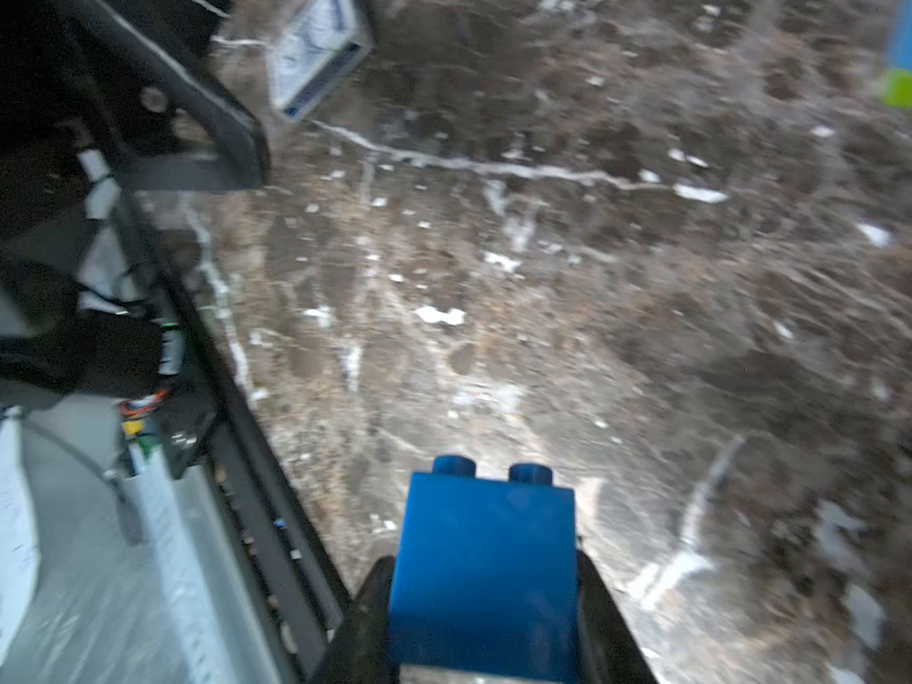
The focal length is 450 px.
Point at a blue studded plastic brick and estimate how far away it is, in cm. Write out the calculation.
Position in the image: (482, 611)
Edge pixels: (397, 558), (576, 576)
Apparent size = sqrt((576 - 397)^2 + (576 - 558)^2) = 180 px
Physical size: about 3.1 cm
Depth = focal length * physical size / apparent size = 450 * 3.1 / 180 = 7.8 cm
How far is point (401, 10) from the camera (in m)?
0.32
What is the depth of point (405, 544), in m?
0.08
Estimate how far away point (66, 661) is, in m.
0.38
